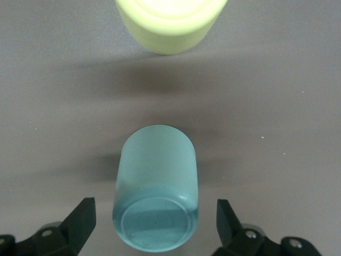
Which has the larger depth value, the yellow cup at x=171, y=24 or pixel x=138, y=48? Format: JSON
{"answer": "pixel x=138, y=48"}

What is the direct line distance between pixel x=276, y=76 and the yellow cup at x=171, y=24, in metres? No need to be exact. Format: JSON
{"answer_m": 0.13}

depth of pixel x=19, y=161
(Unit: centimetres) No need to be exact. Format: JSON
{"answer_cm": 20}

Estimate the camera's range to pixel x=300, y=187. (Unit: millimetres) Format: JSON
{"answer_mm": 227}

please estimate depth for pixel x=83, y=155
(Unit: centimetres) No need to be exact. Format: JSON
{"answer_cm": 20}

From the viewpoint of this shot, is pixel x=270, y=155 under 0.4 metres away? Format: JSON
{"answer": true}

